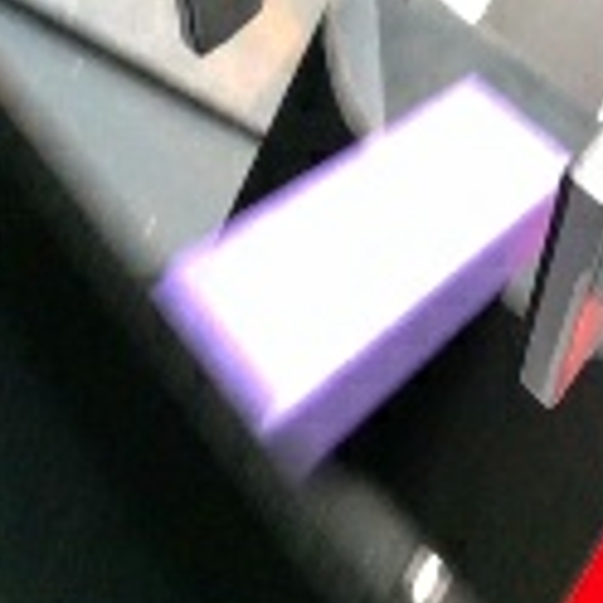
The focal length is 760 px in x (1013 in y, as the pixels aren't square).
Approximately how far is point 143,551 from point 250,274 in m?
0.040

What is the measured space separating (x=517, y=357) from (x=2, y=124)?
0.115m

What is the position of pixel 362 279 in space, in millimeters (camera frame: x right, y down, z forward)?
(12, -3, 142)

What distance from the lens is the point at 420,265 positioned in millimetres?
147

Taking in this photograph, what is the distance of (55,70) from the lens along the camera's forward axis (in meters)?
0.316

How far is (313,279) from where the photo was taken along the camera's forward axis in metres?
0.140

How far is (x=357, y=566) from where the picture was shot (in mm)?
87

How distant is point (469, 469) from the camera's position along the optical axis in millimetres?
179

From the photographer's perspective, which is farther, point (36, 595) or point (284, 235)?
point (284, 235)

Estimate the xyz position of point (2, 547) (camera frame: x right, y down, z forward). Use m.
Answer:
(-0.043, 0.027, 0.112)

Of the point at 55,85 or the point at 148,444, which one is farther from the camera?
the point at 55,85

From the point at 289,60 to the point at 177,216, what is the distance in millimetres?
282

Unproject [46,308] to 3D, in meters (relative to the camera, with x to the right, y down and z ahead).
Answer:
(-0.045, 0.001, 0.135)

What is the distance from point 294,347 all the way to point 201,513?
0.030m

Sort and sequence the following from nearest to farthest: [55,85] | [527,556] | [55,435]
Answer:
[55,435], [527,556], [55,85]

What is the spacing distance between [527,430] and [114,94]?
24.0cm

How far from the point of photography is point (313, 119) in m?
0.208

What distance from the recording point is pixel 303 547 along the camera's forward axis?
0.295ft

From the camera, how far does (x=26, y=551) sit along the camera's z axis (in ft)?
0.375

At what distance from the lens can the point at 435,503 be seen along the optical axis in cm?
18.2

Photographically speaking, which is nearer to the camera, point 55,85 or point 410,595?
point 410,595

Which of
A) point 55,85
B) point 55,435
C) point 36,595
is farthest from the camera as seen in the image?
point 55,85

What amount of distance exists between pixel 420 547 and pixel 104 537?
8.5 cm
